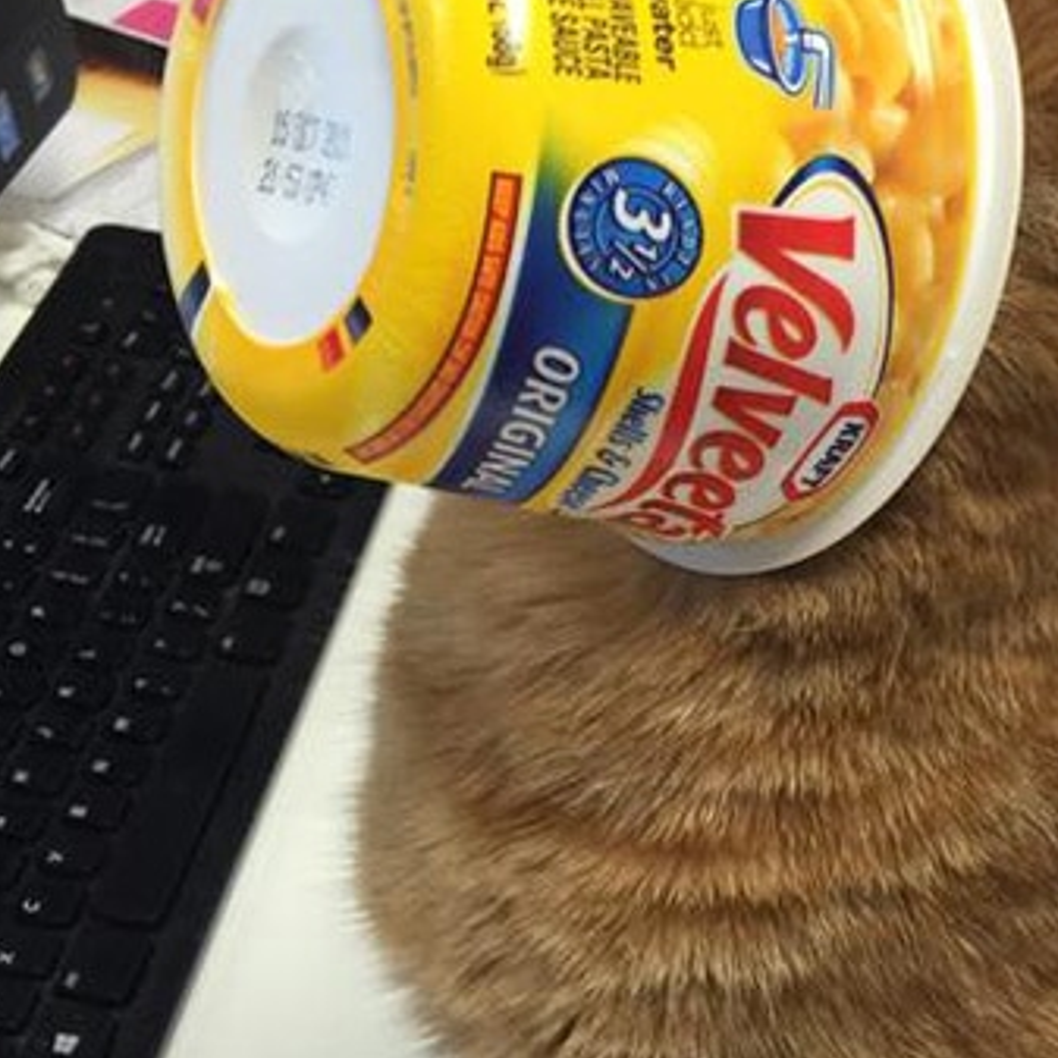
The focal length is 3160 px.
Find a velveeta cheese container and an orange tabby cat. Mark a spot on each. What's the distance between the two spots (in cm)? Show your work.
Velveeta cheese container: pixel (598, 167), depth: about 41.0 cm
Orange tabby cat: pixel (1037, 877), depth: about 50.7 cm
Difference in the image plane: about 11.6 cm
Depth difference = 50.7 - 41.0 = 9.7 cm
Distance = sqrt(difference in the image plane^2 + depth difference^2) = sqrt(11.6^2 + 9.7^2) = 15.1 cm
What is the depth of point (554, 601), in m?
0.519
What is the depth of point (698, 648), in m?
0.501
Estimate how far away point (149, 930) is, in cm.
63.0
